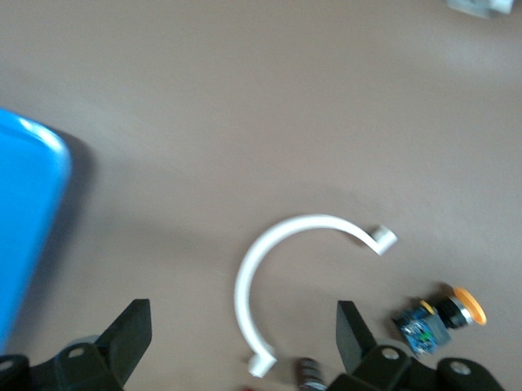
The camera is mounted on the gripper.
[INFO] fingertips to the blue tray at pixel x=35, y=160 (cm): 29.4
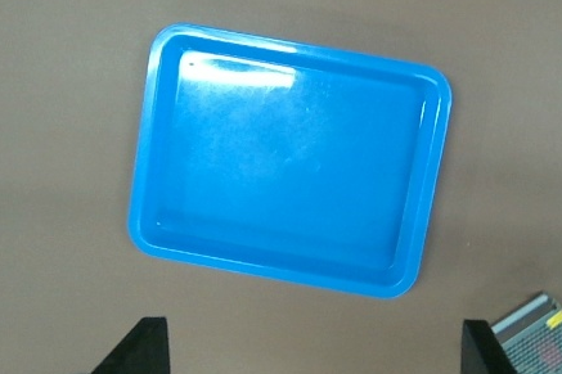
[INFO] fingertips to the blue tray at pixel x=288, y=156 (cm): 42.2
